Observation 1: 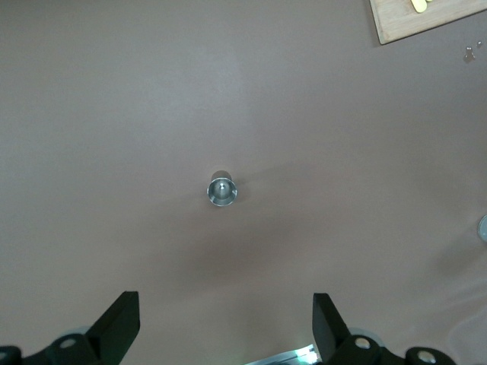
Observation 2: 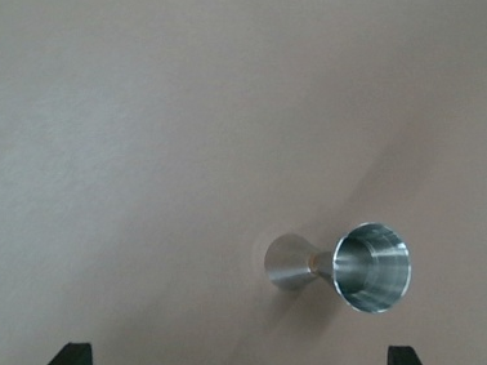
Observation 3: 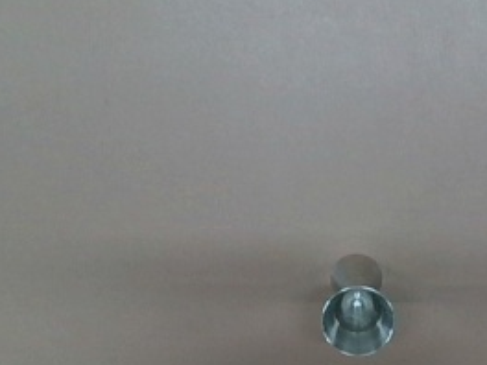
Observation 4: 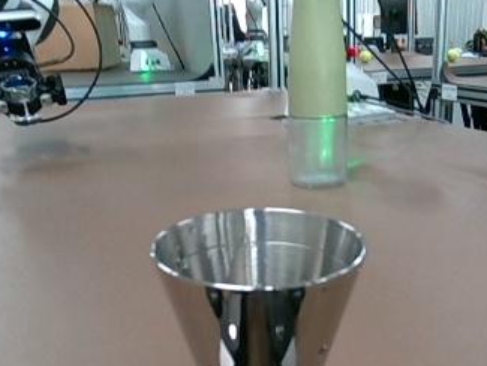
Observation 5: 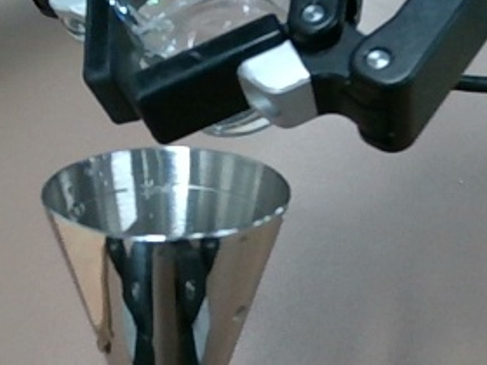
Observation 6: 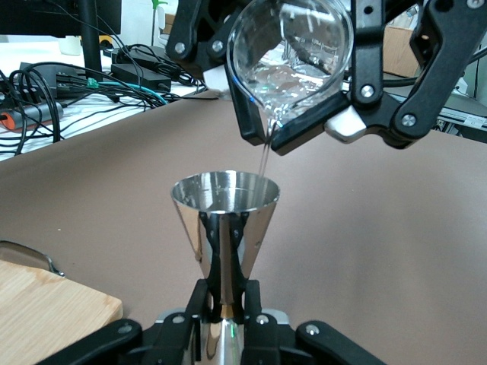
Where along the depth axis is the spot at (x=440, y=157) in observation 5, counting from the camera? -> Around 55.2 centimetres.
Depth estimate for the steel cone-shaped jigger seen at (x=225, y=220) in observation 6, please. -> The camera is 10.6 centimetres from the steel cone-shaped jigger seen at (x=225, y=220) in observation 6.
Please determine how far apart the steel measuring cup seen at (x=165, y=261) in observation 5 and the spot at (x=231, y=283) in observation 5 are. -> 1.4 centimetres
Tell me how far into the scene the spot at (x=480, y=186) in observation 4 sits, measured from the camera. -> 66.1 centimetres, roughly.
